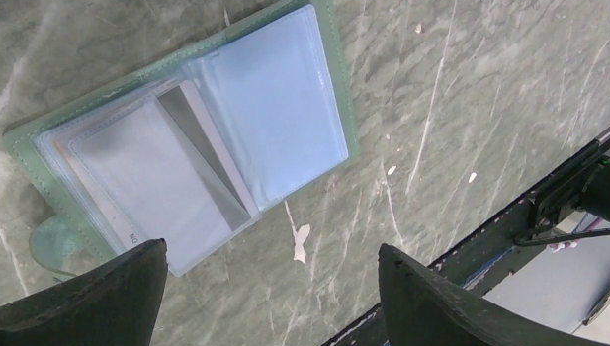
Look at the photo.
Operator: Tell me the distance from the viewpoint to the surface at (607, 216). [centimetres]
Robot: 48.0
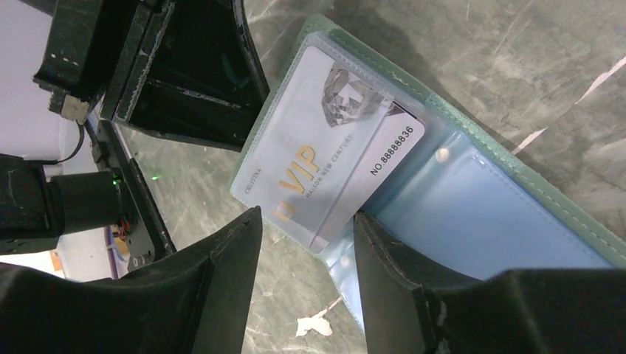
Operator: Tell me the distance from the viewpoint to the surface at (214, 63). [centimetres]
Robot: 13.7
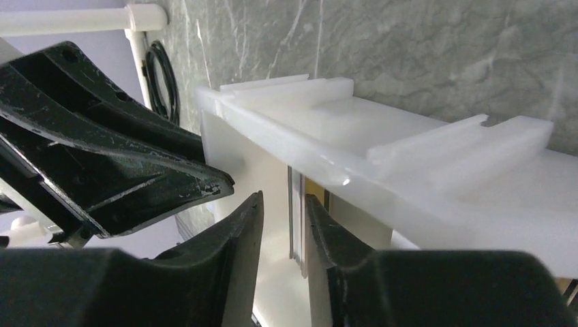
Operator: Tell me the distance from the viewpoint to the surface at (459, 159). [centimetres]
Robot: 8.6
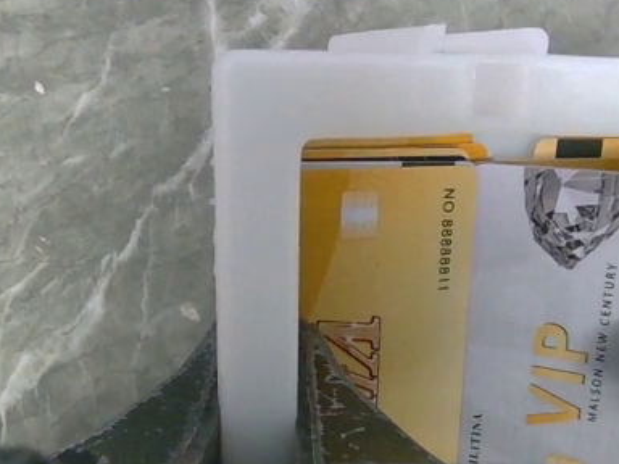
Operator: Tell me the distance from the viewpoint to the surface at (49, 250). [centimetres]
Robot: 18.4
